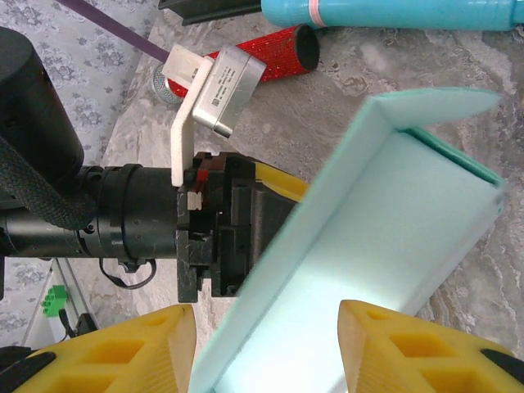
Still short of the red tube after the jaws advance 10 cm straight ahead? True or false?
True.
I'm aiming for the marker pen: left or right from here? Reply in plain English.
For alignment with the marker pen, the direction of travel is right.
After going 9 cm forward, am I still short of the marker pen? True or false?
True.
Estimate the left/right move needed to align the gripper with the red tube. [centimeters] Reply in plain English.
The side-to-side move that centers the gripper on the red tube is 0.6 cm to the right.
